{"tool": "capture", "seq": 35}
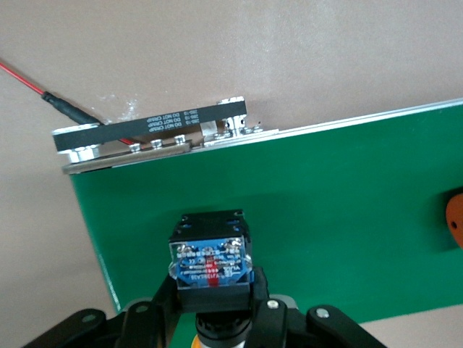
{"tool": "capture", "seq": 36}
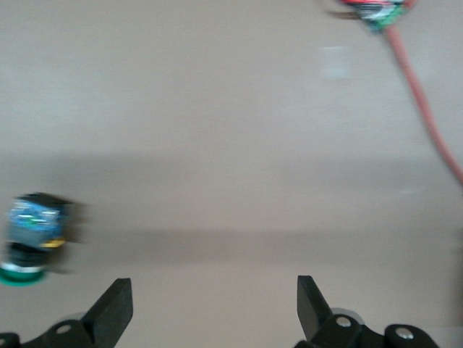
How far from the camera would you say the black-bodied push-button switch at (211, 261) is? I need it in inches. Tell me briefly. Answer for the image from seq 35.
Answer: Approximately 5.0 in.
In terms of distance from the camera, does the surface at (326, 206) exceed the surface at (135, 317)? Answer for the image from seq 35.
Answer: yes
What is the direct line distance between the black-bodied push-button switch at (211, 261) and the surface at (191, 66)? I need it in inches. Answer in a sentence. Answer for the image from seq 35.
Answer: I'd say 6.3 in.
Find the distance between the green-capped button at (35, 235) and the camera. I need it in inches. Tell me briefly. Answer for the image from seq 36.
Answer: Close to 9.7 in.
